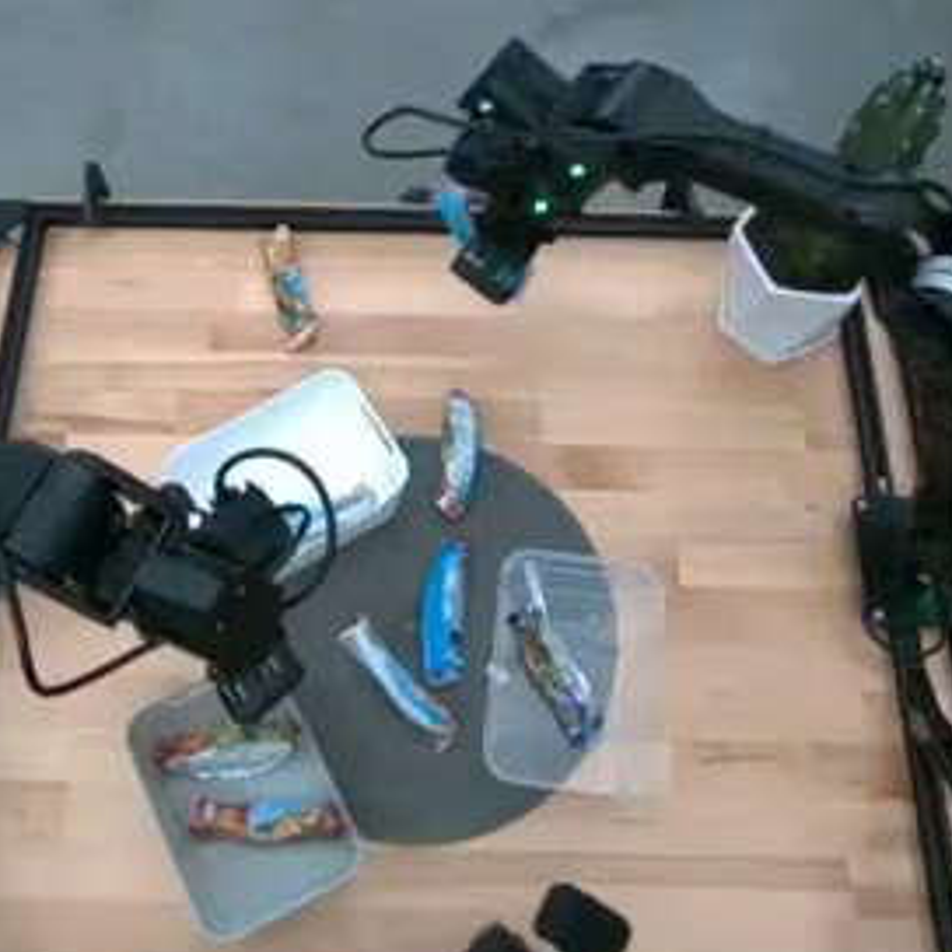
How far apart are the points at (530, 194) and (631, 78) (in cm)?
14.3
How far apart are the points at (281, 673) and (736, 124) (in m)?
0.477
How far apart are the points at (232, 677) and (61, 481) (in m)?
0.193
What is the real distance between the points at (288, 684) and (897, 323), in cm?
46.6
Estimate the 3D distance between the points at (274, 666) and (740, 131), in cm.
47.4
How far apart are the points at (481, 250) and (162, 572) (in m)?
0.397
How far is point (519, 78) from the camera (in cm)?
82.4
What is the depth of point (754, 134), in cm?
75.4
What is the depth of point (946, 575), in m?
0.946
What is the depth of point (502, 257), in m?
0.905
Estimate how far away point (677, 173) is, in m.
0.782
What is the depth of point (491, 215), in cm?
95.3
